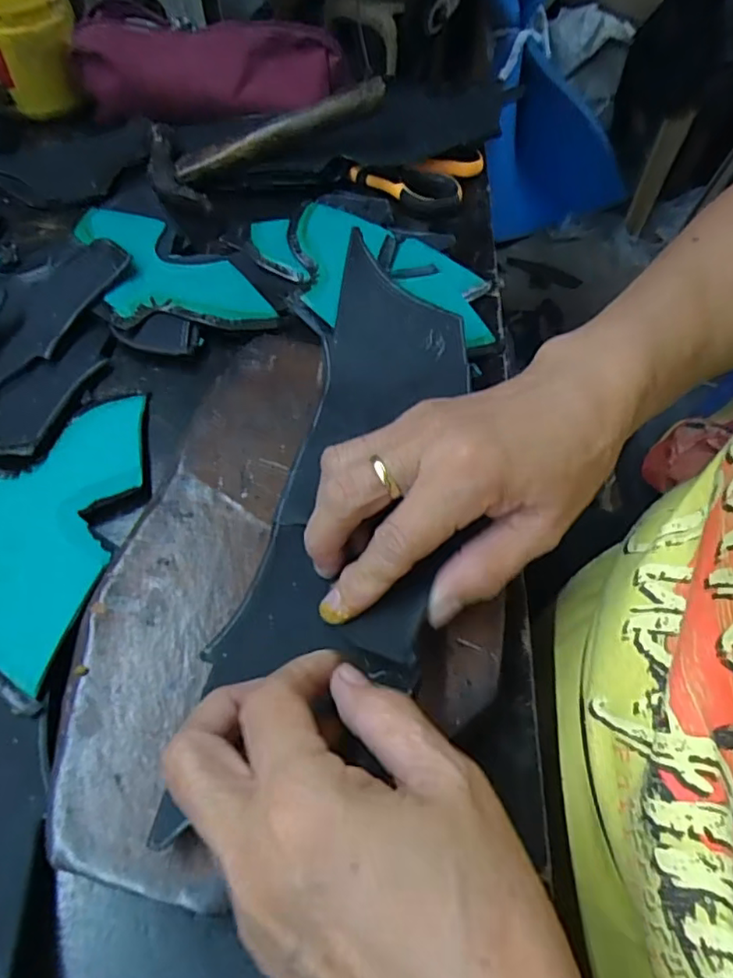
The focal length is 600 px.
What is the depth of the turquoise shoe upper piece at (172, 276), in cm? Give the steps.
Edges: (74, 230), (277, 319)
Actual size across the view ≈ 14.6 cm
Size in the image = √((277 − 74)² + (319 − 230)²) = 222 px
Depth = focal length × actual size ÷ size in the image = 600 × 14.6 ÷ 222 = 39.5 cm
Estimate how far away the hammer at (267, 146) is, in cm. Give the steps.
Edges: (149, 154), (379, 104)
Actual size across the view ≈ 17.5 cm
Size in the image = √((379 − 149)² + (154 − 104)²) = 235 px
Depth = focal length × actual size ÷ size in the image = 600 × 17.5 ÷ 235 = 44.7 cm
